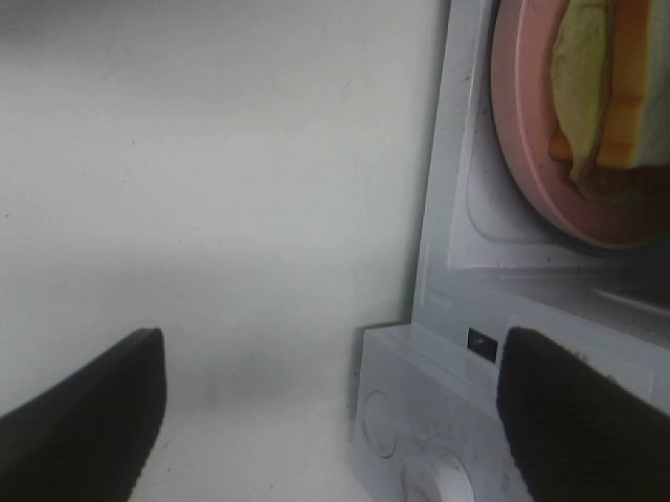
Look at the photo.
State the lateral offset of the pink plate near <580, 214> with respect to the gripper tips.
15.0 centimeters right
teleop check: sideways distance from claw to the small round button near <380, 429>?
2.9 centimeters right
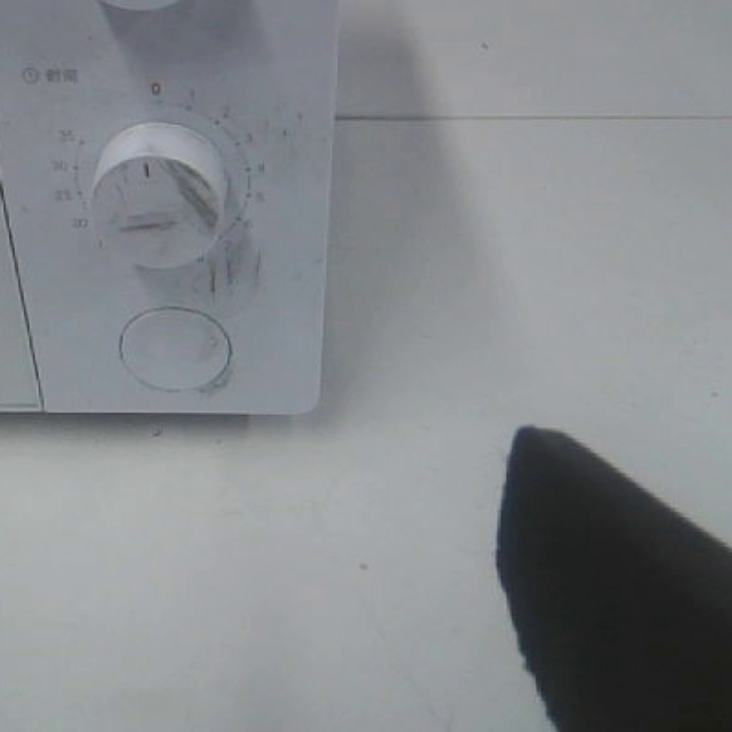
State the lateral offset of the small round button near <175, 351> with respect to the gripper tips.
1.7 centimeters left
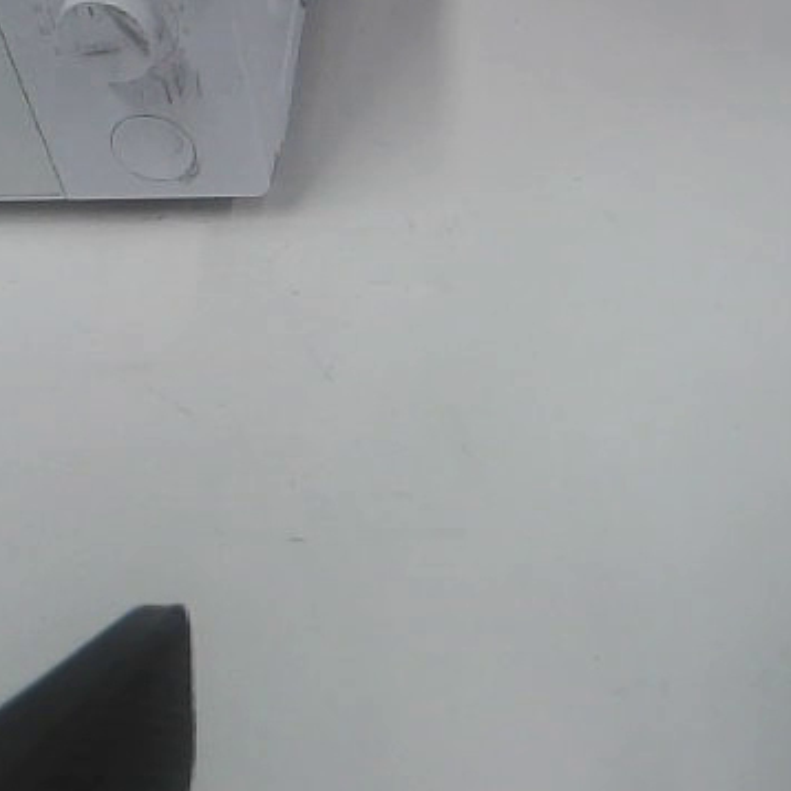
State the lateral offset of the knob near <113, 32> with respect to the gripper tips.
14.6 centimeters left
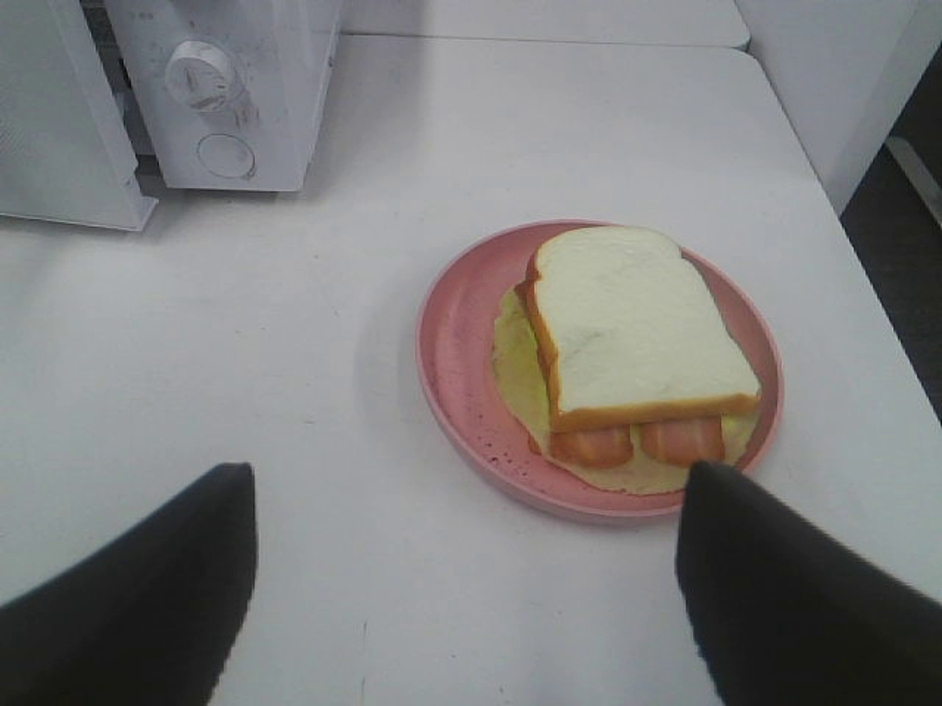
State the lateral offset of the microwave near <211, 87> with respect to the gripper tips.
14.4 centimeters left
